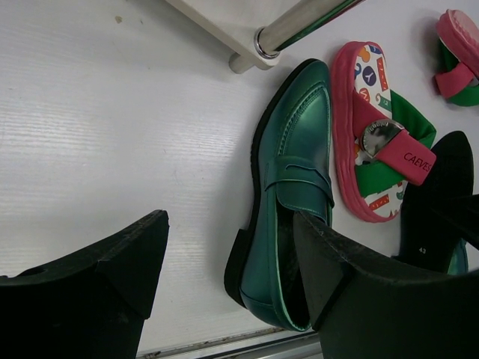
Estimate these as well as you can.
**Question:** To get rid of the flip-flop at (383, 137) with a single half-width crop, which side should I cut away, right or left?
A) left B) right
**Answer:** B

**Question:** Suppose the frame were flipped horizontally; would the glossy dark green loafer then be leftward of the flip-flop?
A) yes B) no
**Answer:** B

**Question:** Sideways bump of the glossy dark green loafer with the gripper: trailing edge is right or left, camera view?
A) right B) left
**Answer:** B

